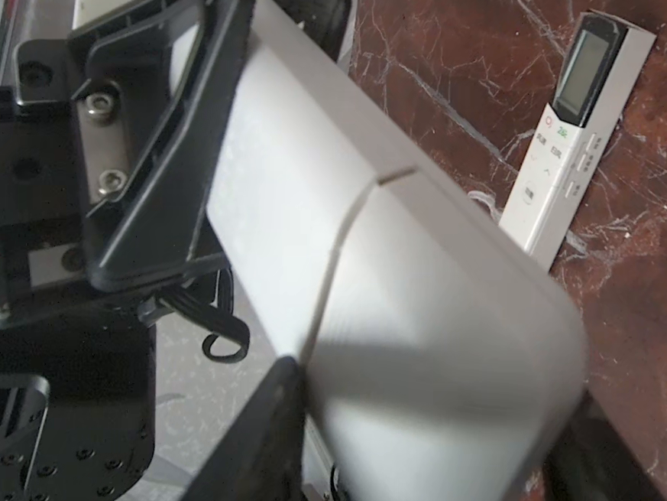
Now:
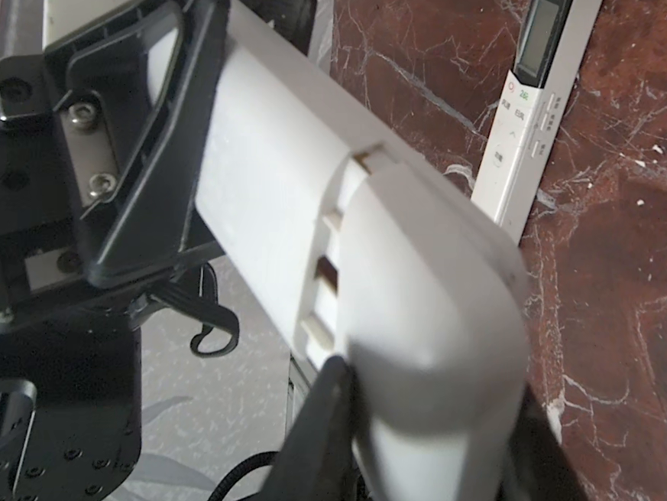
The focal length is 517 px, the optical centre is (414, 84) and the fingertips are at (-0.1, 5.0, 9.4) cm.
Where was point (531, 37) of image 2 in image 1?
[574, 72]
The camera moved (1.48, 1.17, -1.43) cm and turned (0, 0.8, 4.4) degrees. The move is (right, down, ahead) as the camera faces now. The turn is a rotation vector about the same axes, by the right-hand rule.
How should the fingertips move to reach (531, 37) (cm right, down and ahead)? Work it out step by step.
In image 1: (574, 72)
Lens distortion: small
Corrected for the turn = (574, 72) rotated by (0, -0.8, -4.4) degrees = (565, 60)
Disparity in x = 565 − 531 = 34 px
Pixels from centre = 565 − 414 = 151 px
Depth = (focal length × move right − pixels from centre × move ahead) / disparity = (517 × 1.48 − 151 × (-1.43)) / 34 = (765.16 − (-215.93)) / 34 = 981.09 / 34 = 28.9 cm
Right of the camera = (x − centre x) × depth / focal length = (531 − 414) × 28.9 / 517 = 6.5 cm
Down from the camera = (y − centre y) × depth / focal length = (37 − 84) × 28.9 / 517 = -2.6 cm
From the fingertips = (right, down, depth) − fingertips = (6.5, -2.6, 28.9) − (-0.1, 5.0, 9.4) = (6.6, -7.6, 19.5) cm
Between the fingers? no
